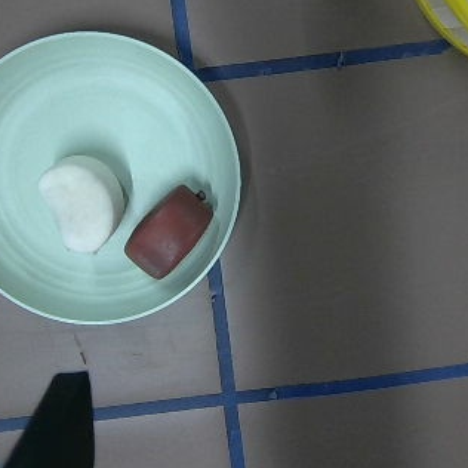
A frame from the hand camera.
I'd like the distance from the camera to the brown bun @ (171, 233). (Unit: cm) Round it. approximately 44 centimeters
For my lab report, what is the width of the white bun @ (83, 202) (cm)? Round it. approximately 5 centimeters
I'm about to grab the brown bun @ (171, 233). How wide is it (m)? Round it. approximately 0.04 meters
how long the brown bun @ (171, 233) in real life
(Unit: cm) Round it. approximately 6 centimeters
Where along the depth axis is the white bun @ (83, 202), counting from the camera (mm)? approximately 437 millimeters
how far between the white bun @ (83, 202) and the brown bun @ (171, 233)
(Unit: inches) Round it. approximately 2 inches
